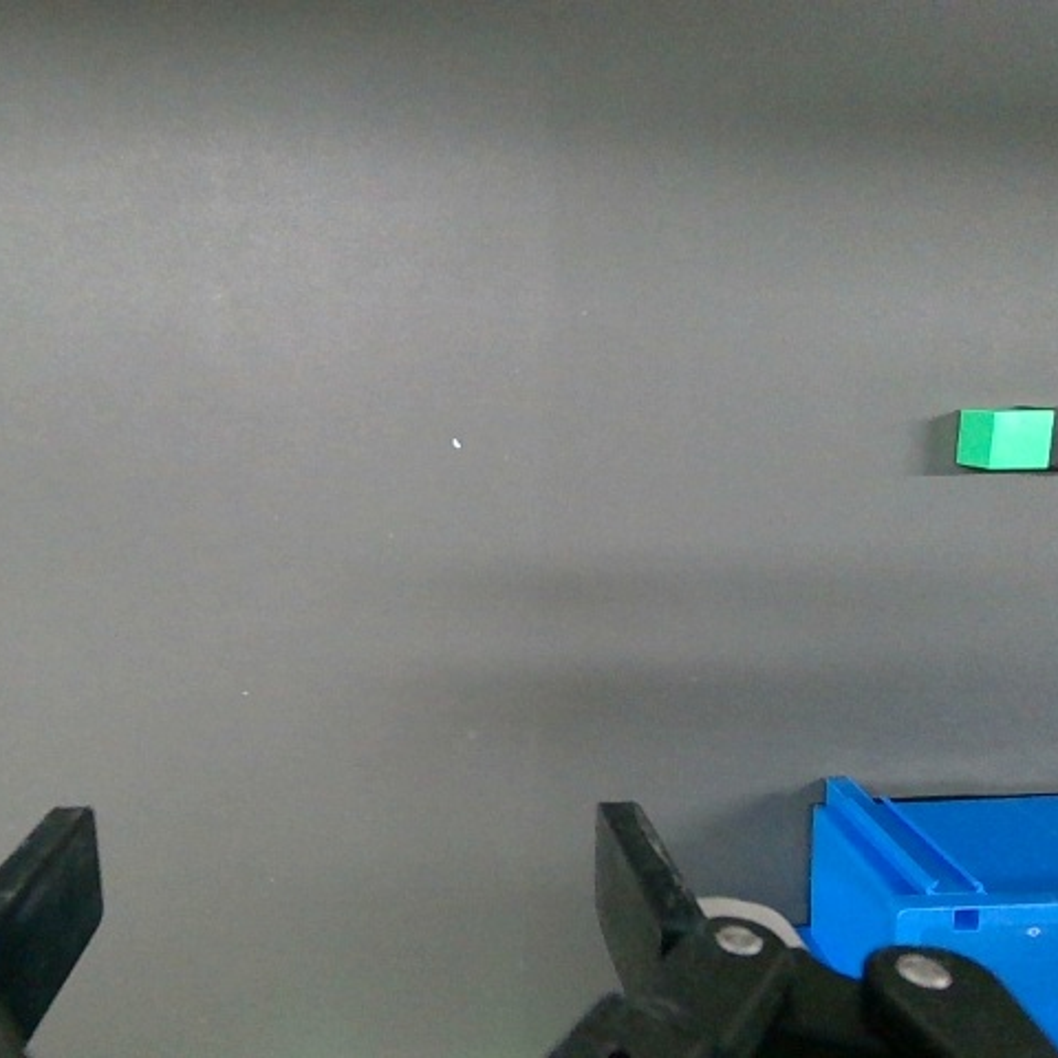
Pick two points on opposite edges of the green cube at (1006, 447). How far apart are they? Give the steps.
Actual size ≈ 3.6 cm
Edges: (1006, 411), (1006, 470)
Size in the image = 470 - 411 = 59 px
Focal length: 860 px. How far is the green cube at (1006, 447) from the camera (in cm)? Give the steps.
Distance from the camera = focal length · actual size / size in the image = 860 · 3.6 / 59 = 52.5 cm
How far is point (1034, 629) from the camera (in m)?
0.567
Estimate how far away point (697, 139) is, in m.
0.520
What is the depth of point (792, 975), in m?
0.101
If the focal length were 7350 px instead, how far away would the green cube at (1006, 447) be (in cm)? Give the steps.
Distance from the camera = focal length · actual size / size in the image = 7350 · 3.6 / 59 = 448.5 cm
